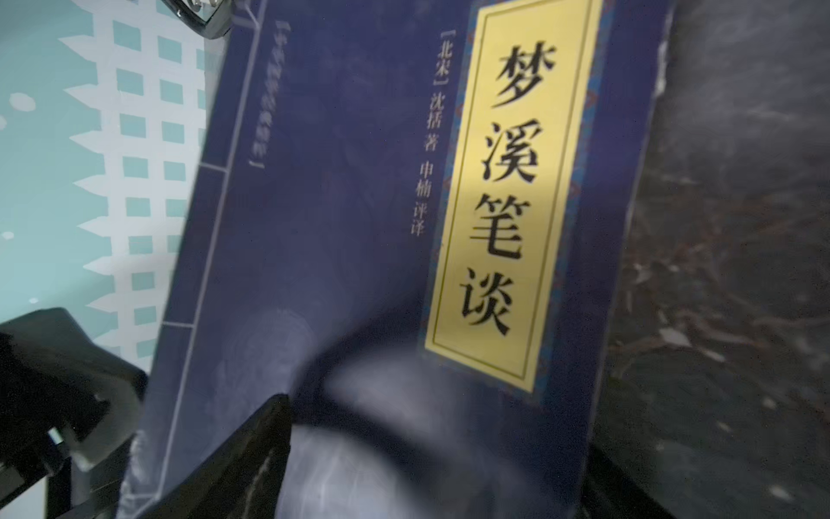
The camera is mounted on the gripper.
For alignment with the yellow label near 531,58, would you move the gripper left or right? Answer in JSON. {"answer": "right"}
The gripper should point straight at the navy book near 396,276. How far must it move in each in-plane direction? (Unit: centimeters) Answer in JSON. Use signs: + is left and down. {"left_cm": 0.4, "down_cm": -4.3}
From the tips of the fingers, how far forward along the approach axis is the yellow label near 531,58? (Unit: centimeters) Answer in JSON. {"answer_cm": 2.2}
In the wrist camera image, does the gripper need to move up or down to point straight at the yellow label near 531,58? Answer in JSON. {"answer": "up"}
